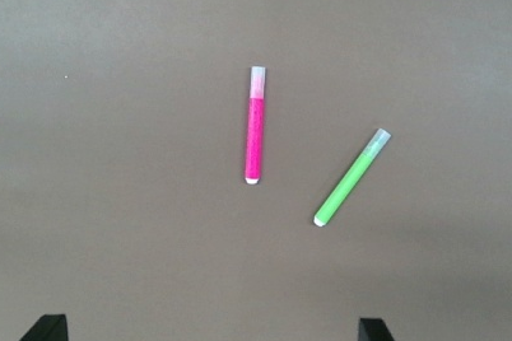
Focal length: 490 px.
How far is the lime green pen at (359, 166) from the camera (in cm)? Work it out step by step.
True size ≈ 13.4 cm
Endpoints: (316, 225), (386, 131)
Apparent size = √((386 − 316)² + (225 − 131)²) = 117 px
Distance = focal length × true size ÷ apparent size = 490 × 13.4 ÷ 117 = 56.1 cm
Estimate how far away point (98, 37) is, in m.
0.56
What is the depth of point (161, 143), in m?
0.57
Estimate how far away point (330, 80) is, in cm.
56.0
